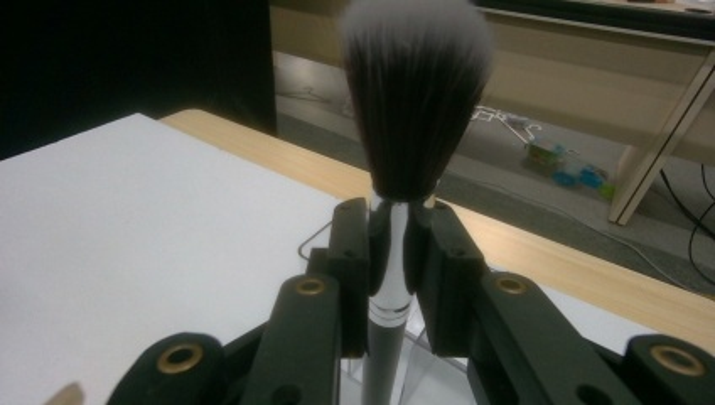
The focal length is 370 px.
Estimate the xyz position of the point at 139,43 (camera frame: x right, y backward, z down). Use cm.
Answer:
(-65.5, -109.4, -47.9)

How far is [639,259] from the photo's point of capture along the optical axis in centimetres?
139.1

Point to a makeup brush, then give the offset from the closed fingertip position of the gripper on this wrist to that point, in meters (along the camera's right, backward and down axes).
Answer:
(393,220), offset (0.000, 0.025, -0.002)

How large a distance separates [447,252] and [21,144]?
1133mm

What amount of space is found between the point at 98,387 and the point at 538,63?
1590 mm

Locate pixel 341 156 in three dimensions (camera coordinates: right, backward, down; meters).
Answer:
(-0.077, -1.836, -0.231)

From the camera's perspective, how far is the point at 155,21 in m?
1.133

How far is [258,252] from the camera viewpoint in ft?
1.166

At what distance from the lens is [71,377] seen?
0.253 meters

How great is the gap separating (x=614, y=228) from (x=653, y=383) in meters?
1.798

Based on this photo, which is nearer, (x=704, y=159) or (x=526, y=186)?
(x=704, y=159)

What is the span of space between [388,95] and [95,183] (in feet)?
1.589

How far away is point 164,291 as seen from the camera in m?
0.315

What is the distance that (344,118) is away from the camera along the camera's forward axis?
2.160m

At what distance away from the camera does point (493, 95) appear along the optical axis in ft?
5.150

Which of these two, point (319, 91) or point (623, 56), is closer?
point (623, 56)

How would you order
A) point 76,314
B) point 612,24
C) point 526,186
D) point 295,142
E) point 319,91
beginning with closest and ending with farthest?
point 76,314 → point 612,24 → point 526,186 → point 295,142 → point 319,91

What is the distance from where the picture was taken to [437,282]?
7.7 centimetres
